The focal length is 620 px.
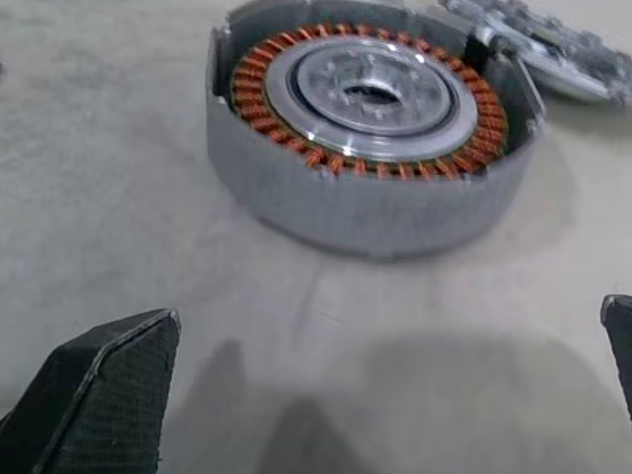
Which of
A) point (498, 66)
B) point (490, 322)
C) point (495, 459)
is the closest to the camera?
point (495, 459)

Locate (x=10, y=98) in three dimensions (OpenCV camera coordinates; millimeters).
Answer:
(-90, -41, 187)

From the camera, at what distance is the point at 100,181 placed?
16.5cm

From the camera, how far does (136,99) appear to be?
19.1cm

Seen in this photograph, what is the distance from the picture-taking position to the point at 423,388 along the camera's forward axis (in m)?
0.128

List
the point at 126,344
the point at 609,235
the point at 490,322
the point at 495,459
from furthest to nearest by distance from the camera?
the point at 609,235 → the point at 490,322 → the point at 495,459 → the point at 126,344

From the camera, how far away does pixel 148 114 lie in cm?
18.6

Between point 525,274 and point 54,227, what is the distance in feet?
0.382

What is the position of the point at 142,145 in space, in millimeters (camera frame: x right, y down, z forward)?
(-48, -25, 177)

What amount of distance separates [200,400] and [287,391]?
0.018m

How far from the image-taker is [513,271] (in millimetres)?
154

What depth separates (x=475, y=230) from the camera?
160mm

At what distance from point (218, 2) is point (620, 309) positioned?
0.640 feet

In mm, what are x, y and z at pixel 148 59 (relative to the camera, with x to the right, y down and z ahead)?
(-54, -58, 208)

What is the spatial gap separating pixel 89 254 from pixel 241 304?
1.52 inches

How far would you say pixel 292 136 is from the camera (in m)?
0.160

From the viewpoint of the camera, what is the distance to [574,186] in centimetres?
17.9

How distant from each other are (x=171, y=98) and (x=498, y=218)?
0.104m

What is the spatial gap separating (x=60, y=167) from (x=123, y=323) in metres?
0.090

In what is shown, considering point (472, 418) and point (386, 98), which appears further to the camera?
point (386, 98)

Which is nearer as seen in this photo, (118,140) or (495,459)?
(495,459)

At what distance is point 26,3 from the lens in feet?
0.753

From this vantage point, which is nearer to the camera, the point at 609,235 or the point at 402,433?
the point at 402,433
